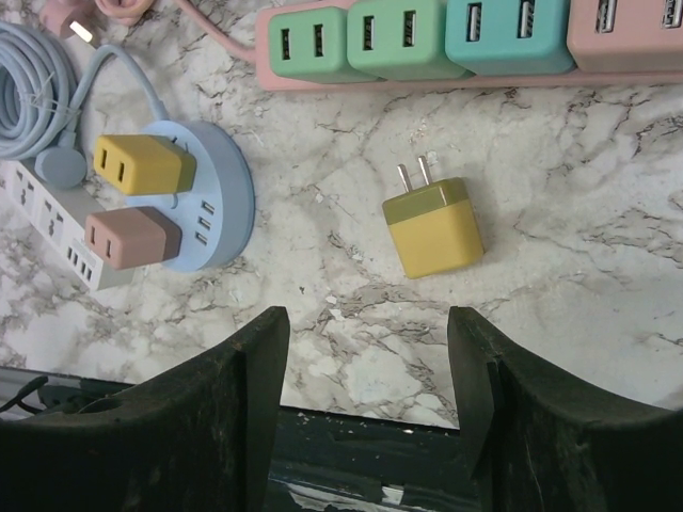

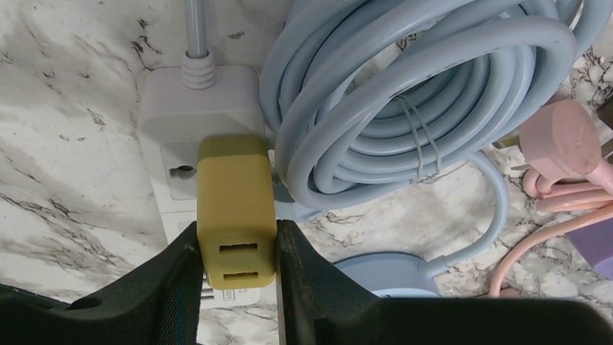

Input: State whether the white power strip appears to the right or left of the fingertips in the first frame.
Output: left
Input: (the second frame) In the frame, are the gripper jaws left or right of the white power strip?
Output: right
